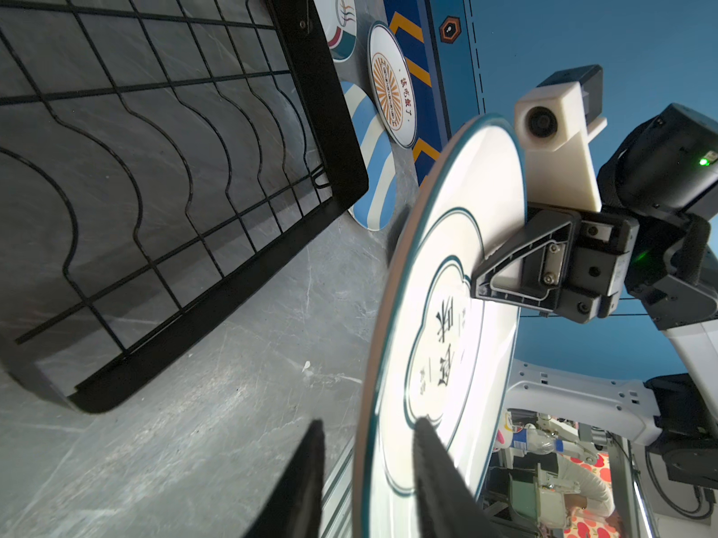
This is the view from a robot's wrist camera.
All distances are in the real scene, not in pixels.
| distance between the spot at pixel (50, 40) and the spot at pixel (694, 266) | 441 mm |
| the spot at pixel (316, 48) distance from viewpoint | 286 mm |
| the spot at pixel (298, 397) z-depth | 316 mm |
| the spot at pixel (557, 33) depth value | 532 mm |
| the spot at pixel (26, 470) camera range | 158 mm |
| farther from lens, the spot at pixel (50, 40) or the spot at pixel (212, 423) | the spot at pixel (212, 423) |
